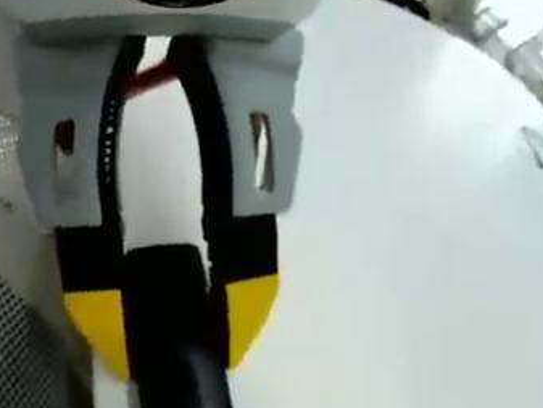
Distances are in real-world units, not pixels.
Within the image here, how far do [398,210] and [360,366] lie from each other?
116 mm

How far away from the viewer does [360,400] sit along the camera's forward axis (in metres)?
0.146

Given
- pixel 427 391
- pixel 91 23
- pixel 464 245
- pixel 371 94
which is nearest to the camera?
pixel 91 23

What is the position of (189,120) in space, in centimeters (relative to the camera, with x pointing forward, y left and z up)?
(21.8, 5.2, 5.7)

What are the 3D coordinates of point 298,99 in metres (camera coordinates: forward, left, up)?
(0.271, -0.025, 0.086)

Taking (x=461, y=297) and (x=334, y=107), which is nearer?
(x=461, y=297)

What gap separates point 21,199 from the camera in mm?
152

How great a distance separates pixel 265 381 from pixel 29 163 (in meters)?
0.129

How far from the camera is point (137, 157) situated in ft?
0.616

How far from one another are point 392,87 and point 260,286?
12.57 inches

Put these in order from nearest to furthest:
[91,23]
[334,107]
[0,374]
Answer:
[91,23]
[0,374]
[334,107]

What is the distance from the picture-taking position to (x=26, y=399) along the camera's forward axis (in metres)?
0.107

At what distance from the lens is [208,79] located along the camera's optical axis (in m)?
0.093

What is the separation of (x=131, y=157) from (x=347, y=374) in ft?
0.553

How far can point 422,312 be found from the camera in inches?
7.44

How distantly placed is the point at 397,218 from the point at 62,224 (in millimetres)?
205

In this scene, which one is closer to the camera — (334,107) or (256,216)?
(256,216)

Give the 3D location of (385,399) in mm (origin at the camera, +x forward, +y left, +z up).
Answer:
(150, -65, -96)

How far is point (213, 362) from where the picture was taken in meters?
0.113

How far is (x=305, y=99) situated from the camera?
27.4cm

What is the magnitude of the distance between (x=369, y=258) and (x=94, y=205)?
15.9 centimetres

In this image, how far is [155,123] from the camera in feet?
0.684

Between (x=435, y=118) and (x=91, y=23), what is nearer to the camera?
(x=91, y=23)
